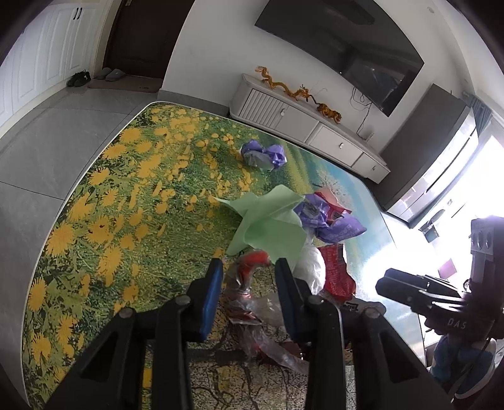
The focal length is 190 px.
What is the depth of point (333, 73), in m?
1.21
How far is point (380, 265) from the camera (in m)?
0.28
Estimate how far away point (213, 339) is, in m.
0.12
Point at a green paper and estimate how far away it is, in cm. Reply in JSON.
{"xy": [270, 226], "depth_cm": 17.2}
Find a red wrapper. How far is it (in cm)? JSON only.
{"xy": [340, 284], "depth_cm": 19.1}
